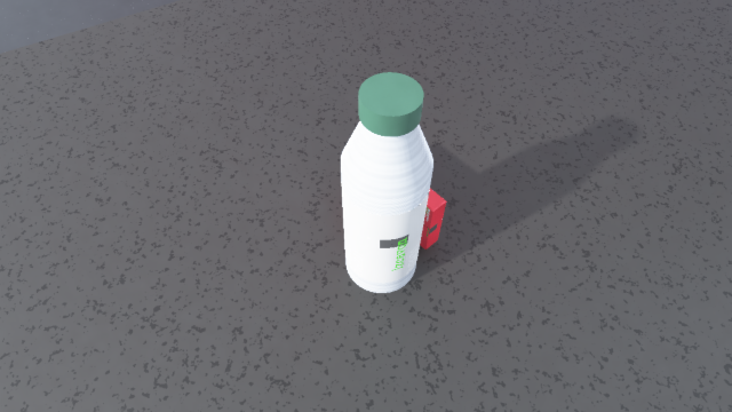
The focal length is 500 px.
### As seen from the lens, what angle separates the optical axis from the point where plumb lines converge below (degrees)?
36 deg

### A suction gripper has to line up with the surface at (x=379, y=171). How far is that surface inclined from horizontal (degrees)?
69 deg

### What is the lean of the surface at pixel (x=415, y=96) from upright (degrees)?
89 deg

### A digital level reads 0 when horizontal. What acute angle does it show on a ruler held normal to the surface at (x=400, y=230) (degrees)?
0 deg

